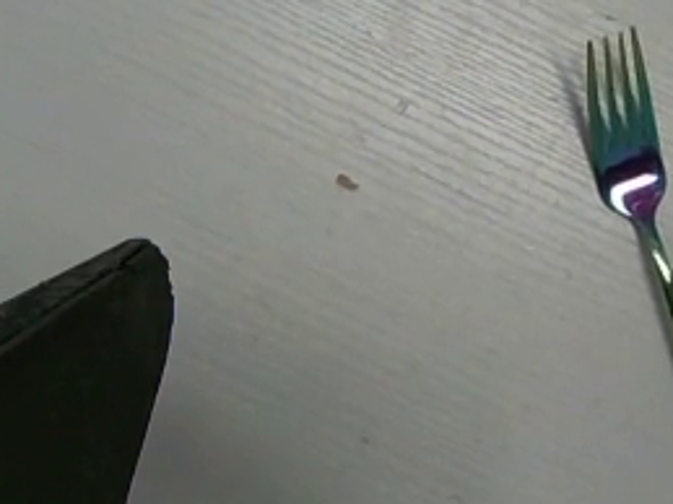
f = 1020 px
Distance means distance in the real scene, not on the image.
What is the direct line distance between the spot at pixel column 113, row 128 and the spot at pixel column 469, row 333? roughly 4.9 in
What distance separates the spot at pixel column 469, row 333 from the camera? roughly 12.7 in
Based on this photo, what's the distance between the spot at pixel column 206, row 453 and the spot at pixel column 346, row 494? roughly 1.7 in
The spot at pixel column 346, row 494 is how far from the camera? roughly 12.7 in
